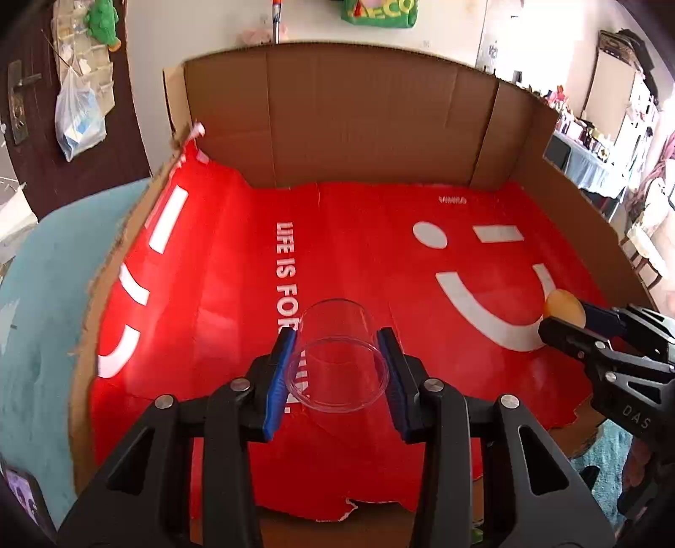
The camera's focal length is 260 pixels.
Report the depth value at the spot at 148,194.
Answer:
About 4.7 inches
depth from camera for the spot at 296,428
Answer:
About 4.3 inches
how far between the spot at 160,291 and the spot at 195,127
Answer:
About 4.9 inches
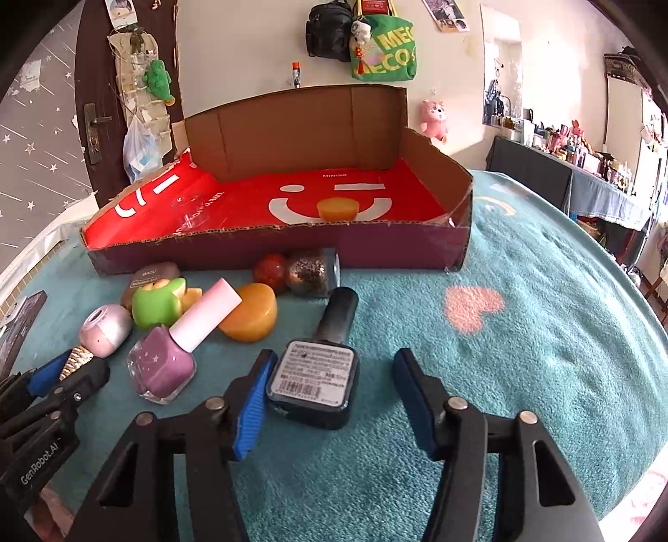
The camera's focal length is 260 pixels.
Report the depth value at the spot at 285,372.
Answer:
About 4.0 inches
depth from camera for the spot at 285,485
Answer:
About 3.1 inches
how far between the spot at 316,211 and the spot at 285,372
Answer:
About 7.6 inches
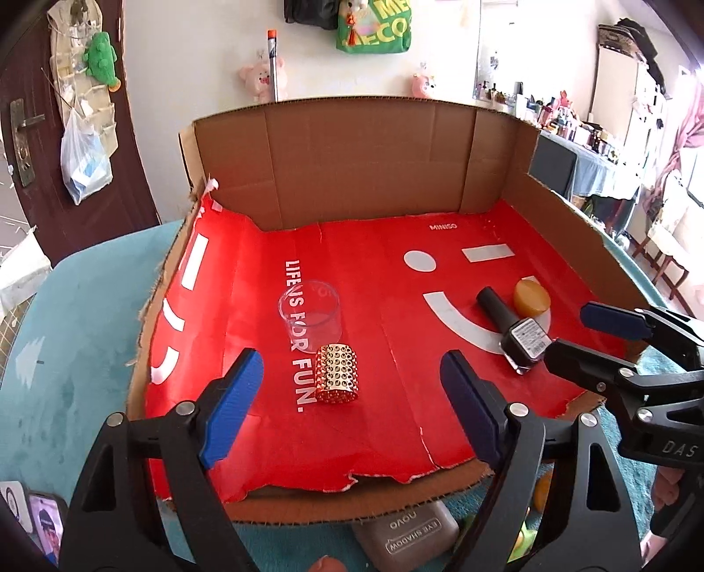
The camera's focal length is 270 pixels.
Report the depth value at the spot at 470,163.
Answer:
About 10.6 inches
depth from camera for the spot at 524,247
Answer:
About 10.5 inches
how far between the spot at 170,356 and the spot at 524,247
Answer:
About 13.8 inches
